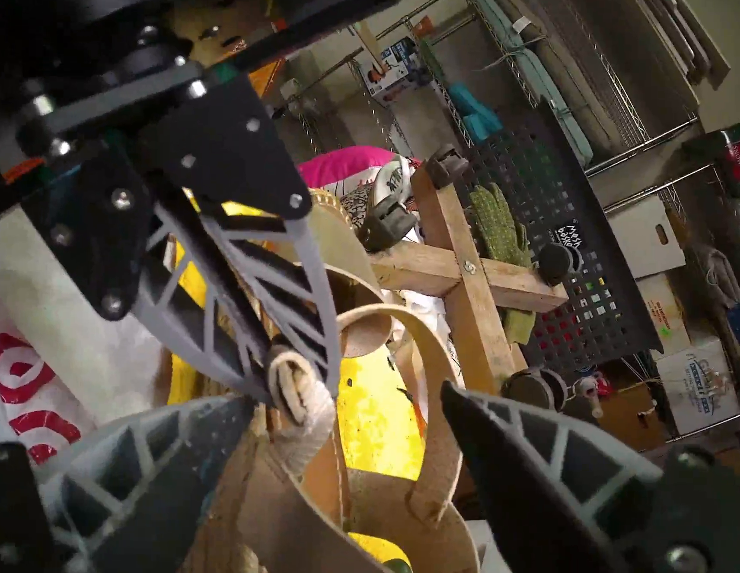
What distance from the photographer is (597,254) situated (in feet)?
2.342

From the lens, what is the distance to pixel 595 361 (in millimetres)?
741

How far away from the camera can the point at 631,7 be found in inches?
66.92

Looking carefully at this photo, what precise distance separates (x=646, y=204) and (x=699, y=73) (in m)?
0.675

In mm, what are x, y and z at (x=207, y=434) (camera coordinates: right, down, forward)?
(-35, 32, 87)

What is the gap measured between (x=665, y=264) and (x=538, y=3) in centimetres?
154.7

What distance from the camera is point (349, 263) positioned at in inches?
8.41

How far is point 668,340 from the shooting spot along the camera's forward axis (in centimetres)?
186.4

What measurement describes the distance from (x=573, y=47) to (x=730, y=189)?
1.032 metres

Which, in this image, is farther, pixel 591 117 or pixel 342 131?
pixel 342 131

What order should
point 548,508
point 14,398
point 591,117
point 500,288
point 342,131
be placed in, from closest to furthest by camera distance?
point 548,508 → point 14,398 → point 500,288 → point 591,117 → point 342,131

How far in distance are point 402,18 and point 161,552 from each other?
2663mm

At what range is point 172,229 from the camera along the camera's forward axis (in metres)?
0.102

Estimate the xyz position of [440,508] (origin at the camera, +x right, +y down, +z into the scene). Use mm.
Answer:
(28, 87, 161)

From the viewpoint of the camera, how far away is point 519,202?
0.765 metres

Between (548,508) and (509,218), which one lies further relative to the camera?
(509,218)

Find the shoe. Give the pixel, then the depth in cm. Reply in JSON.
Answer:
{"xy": [326, 544], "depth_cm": 10.7}

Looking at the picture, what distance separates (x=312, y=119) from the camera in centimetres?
255.9
